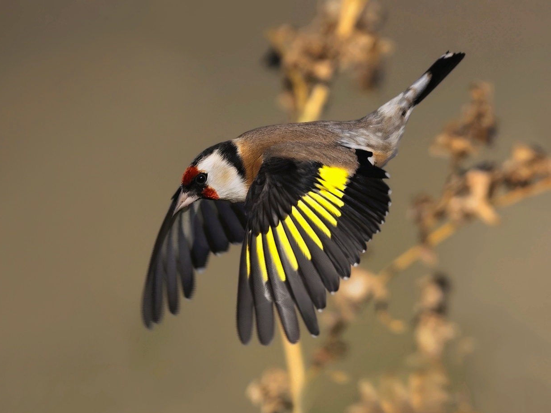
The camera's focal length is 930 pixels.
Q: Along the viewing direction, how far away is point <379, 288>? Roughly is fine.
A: Around 328 millimeters.
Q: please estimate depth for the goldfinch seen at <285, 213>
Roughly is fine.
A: Around 297 millimeters.
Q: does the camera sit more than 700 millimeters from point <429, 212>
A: No.
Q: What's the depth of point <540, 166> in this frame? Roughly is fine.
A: Around 321 millimeters.
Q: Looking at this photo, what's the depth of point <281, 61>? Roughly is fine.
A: Around 348 millimeters.
